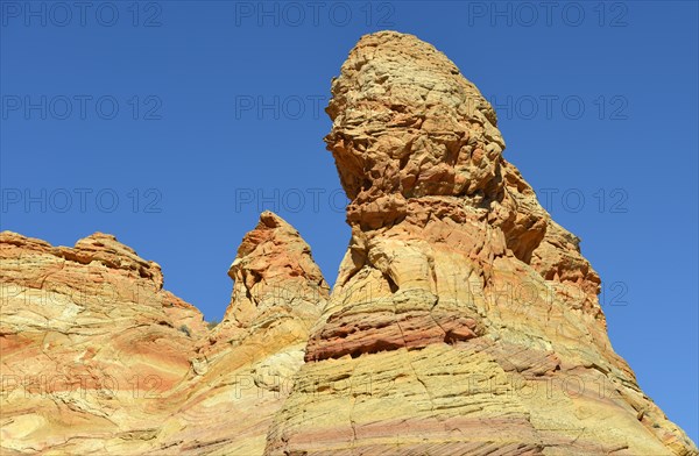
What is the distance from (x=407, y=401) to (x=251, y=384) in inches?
543

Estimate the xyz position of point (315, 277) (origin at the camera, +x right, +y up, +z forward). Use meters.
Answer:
(-1.40, -2.02, 44.34)

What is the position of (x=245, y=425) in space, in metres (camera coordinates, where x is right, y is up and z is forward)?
(-3.15, -5.96, 32.88)

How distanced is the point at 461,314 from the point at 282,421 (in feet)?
16.1

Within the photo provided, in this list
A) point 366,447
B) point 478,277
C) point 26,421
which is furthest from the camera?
point 26,421

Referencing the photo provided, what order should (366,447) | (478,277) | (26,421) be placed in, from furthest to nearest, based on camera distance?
1. (26,421)
2. (478,277)
3. (366,447)

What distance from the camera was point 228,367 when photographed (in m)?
38.7

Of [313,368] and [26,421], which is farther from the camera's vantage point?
[26,421]

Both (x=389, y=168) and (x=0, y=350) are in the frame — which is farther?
(x=0, y=350)

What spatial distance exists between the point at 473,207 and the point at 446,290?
3837 mm

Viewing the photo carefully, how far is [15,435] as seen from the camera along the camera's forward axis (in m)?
38.3

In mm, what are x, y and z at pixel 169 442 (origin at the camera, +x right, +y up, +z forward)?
(-5785, -6909, 35000)

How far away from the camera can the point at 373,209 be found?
1156 inches

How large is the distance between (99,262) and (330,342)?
2542 centimetres

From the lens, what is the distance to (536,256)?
38969 mm

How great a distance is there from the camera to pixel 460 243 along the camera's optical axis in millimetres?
29062

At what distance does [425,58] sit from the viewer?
32.9 metres

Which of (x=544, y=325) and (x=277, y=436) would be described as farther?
(x=544, y=325)

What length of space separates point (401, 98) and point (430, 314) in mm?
7405

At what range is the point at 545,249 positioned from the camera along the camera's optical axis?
129 feet

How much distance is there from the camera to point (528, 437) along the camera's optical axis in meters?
22.3

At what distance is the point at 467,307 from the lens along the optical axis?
26.4m

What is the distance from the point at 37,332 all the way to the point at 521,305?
72.6 ft
